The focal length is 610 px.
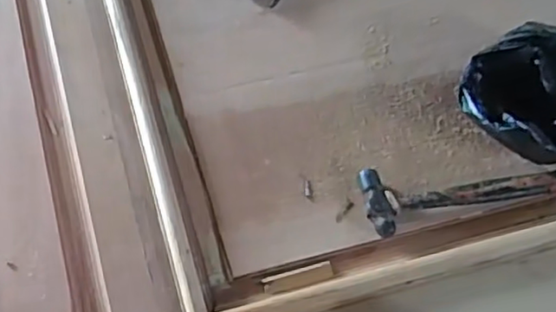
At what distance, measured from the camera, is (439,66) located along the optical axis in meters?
0.83

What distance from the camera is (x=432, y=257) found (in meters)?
0.67

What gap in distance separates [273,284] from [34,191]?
0.944ft

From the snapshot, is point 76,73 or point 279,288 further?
point 76,73

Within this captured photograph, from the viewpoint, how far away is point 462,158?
770 millimetres

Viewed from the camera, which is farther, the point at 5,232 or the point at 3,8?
the point at 3,8

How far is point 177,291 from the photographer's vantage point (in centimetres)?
62.2

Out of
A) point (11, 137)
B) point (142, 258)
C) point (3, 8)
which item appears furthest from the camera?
point (3, 8)

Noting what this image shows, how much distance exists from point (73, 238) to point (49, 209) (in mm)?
45

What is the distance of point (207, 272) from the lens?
0.65 meters

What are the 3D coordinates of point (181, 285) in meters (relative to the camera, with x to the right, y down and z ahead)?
(-0.101, 0.134, 0.619)

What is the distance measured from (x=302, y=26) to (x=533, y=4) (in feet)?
1.15

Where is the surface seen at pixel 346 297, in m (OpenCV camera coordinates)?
(0.068, 0.146, 0.636)

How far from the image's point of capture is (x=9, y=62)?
2.450ft

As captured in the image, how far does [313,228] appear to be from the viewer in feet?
2.26

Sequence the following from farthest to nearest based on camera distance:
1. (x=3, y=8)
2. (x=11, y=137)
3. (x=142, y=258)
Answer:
(x=3, y=8) > (x=11, y=137) > (x=142, y=258)

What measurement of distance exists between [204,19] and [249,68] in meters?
0.11

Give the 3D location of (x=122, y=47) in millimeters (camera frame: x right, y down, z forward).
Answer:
(-197, -135, 752)

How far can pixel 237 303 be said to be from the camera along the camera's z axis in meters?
0.65

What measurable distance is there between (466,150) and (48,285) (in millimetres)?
515

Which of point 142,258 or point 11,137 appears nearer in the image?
point 142,258

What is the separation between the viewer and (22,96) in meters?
0.73

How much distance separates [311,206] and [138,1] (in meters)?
0.37
